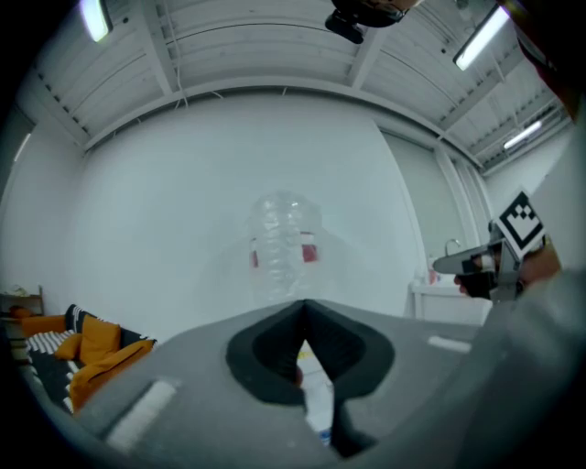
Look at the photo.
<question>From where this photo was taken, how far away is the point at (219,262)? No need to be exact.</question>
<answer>69 cm or so.</answer>
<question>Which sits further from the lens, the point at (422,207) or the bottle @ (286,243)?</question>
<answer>It would be the point at (422,207).</answer>
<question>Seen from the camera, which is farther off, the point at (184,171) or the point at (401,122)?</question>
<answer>Probably the point at (401,122).</answer>
